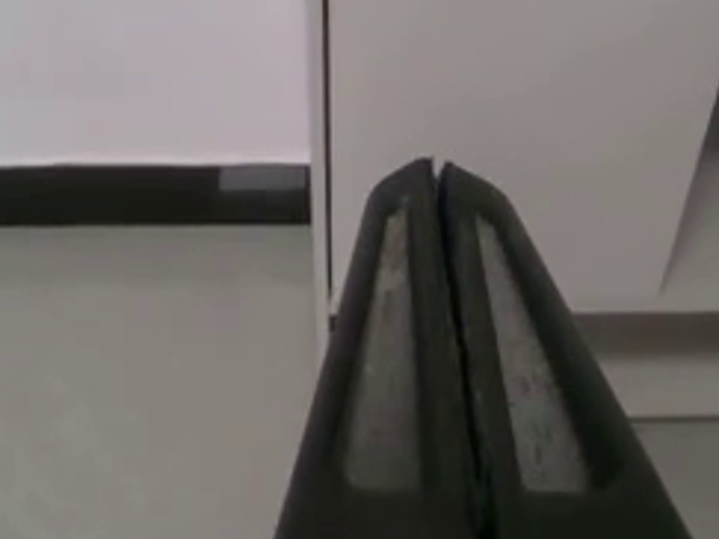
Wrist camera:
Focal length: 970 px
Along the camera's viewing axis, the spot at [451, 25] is 46.1 cm out.
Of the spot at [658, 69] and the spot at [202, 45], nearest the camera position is the spot at [658, 69].
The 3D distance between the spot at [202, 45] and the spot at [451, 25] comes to 30.7 cm.
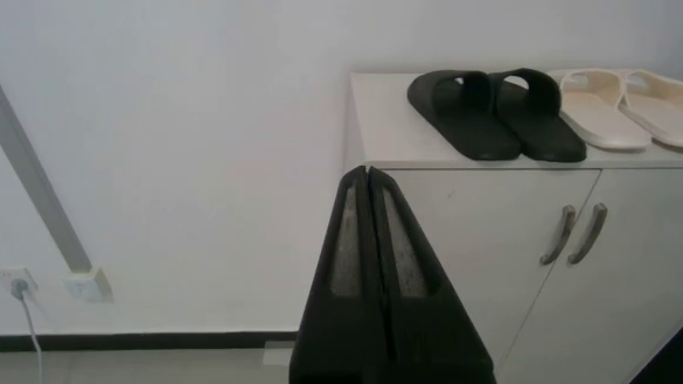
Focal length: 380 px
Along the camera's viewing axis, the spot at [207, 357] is 83.1 cm out.
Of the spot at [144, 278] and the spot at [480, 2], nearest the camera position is the spot at [480, 2].
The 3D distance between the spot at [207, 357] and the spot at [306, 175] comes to 51.2 cm.
